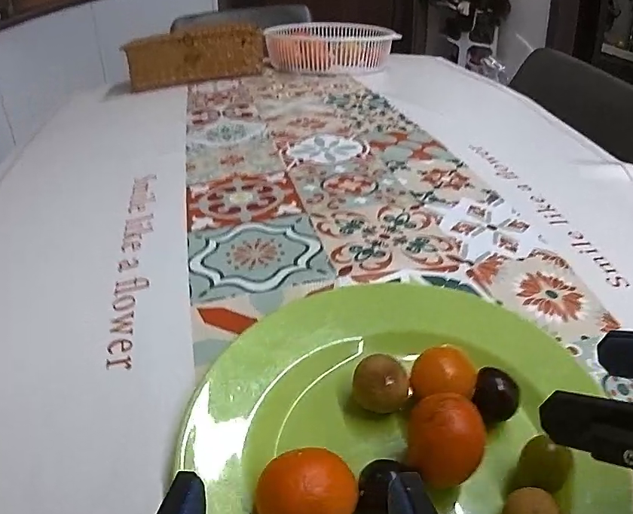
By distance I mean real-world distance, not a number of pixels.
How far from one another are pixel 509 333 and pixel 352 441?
11.0 centimetres

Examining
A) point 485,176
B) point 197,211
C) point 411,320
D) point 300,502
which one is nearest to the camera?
point 300,502

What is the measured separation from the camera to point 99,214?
1.315ft

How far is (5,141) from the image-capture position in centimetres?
143.8

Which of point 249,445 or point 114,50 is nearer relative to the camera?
point 249,445

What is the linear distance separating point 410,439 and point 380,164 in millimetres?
338

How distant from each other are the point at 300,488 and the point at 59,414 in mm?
154

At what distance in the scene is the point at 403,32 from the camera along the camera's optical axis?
6.902 feet

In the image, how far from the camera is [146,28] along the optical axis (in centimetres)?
149.7

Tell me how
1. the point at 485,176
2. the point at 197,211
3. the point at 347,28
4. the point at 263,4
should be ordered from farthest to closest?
the point at 263,4, the point at 347,28, the point at 485,176, the point at 197,211

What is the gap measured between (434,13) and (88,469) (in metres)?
2.260

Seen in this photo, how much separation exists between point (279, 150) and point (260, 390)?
1.110 feet

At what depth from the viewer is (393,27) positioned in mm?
2136

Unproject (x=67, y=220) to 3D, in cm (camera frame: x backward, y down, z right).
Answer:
(-39.7, -4.6, -23.3)

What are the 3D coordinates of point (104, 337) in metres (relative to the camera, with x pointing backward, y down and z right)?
(-0.267, 0.046, -0.133)

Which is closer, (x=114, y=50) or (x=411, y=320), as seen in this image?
(x=411, y=320)

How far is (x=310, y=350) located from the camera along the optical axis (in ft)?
0.776

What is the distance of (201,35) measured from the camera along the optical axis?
2.493ft

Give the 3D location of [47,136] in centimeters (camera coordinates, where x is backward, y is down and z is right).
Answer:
(-64.6, -21.9, -42.4)

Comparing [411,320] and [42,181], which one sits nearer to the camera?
[411,320]

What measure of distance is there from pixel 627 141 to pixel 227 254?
0.596m

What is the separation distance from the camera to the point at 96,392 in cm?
23.1

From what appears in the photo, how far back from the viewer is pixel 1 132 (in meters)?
1.410
